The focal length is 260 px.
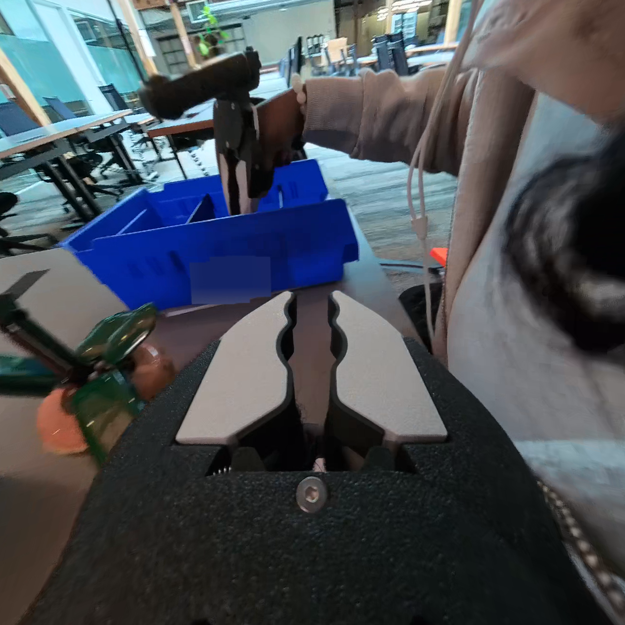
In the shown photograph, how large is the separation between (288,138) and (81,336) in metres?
0.36

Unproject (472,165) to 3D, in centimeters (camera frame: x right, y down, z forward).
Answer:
(12.1, -11.1, 19.9)

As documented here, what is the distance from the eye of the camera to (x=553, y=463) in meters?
0.13

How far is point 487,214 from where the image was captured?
199 mm

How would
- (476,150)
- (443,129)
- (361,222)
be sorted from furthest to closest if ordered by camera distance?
(361,222)
(443,129)
(476,150)

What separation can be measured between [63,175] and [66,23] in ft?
14.87

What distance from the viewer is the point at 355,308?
11.1cm

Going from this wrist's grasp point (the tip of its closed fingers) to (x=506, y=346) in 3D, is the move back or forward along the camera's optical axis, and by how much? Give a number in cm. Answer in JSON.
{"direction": "forward", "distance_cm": 2.3}

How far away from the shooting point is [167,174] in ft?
12.09

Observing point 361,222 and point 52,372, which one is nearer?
point 52,372

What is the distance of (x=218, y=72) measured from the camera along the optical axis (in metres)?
0.26

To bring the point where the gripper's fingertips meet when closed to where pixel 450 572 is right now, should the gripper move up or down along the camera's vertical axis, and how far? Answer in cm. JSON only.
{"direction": "down", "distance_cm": 4.9}

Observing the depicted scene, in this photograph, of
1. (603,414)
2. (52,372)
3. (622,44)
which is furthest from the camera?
(52,372)

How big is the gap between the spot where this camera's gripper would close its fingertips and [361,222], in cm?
195.3

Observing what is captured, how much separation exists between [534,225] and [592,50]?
7.5 centimetres

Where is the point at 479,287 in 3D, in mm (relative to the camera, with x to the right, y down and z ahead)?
(121, -18, 191)

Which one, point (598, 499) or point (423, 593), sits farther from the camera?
point (598, 499)

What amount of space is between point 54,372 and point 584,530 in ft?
0.93

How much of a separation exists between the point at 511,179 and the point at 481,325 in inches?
3.96

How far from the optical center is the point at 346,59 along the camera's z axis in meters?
4.80

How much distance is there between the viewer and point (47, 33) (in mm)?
4262

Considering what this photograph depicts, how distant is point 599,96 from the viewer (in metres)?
0.11

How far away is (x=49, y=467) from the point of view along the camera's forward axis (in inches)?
8.46

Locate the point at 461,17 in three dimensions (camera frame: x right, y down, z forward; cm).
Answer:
(270.9, -536.3, 477.1)

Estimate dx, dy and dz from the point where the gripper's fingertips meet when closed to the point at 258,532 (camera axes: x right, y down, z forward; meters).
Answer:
(-0.009, 0.047, -0.099)

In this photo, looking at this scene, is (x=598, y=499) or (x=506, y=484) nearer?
(x=506, y=484)

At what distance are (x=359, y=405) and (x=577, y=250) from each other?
147 millimetres
